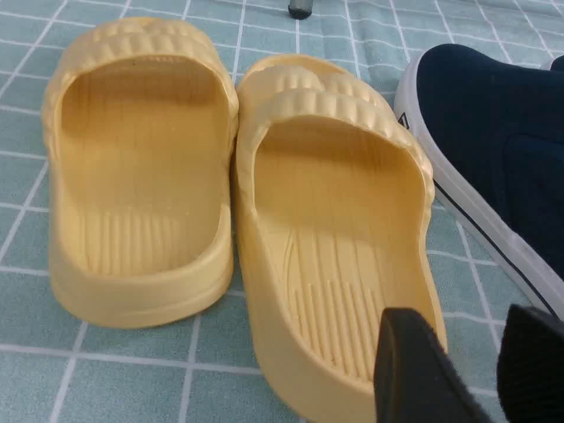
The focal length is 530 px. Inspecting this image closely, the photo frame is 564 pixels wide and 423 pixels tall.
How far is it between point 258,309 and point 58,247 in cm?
8.9

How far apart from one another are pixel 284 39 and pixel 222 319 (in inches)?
10.99

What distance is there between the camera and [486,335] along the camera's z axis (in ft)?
0.85

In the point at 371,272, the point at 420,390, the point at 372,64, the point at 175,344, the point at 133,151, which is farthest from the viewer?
the point at 372,64

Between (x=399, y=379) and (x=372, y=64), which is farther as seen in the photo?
(x=372, y=64)

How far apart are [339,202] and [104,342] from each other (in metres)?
0.14

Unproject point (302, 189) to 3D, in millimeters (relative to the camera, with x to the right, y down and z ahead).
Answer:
(11, -12, 294)

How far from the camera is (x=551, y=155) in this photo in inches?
10.59

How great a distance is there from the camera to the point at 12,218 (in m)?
0.27

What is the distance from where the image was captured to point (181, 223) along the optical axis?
0.26m

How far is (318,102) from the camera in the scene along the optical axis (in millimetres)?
251

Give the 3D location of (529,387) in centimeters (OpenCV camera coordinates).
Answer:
(4.8, 3.4, 10.6)

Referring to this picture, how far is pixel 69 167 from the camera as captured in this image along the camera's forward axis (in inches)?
10.48

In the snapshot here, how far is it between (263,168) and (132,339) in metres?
0.12

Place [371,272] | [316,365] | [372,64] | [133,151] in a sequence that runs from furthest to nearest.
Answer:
[372,64] > [133,151] > [371,272] > [316,365]

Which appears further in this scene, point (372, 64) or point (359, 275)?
point (372, 64)

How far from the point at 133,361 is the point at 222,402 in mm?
42

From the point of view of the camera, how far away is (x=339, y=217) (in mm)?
282

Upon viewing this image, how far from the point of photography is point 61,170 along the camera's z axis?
25.7 cm

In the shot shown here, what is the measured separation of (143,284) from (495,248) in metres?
0.19

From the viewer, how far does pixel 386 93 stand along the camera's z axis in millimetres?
403

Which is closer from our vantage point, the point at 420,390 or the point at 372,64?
the point at 420,390

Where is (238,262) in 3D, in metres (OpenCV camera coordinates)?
(-0.022, 0.026, 0.265)
